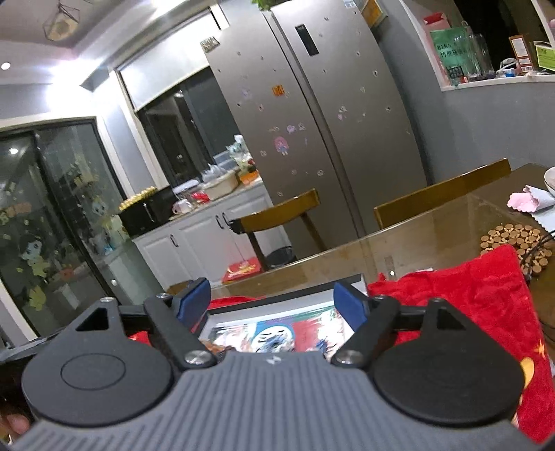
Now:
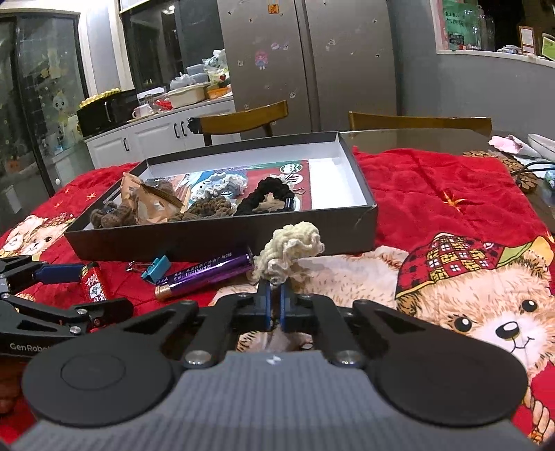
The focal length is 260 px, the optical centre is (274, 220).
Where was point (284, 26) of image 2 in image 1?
[294, 106]
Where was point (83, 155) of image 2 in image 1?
[134, 252]
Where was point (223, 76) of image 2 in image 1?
[250, 161]
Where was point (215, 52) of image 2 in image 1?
[236, 137]
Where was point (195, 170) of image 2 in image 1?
[250, 319]
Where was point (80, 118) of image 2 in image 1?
[123, 220]
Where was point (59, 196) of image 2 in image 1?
hidden
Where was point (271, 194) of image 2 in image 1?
hidden
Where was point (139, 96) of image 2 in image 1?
[175, 191]
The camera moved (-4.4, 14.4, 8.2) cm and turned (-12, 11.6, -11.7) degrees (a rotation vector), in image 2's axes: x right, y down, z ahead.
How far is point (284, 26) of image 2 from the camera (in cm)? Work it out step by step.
Same point in image 1: (294, 106)
Lens distortion: too large to triangulate
Estimated depth ≈ 105.7 cm
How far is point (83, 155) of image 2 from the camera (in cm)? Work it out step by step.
Same point in image 1: (134, 252)
Lens distortion: too large to triangulate
Estimated depth ≈ 184.1 cm
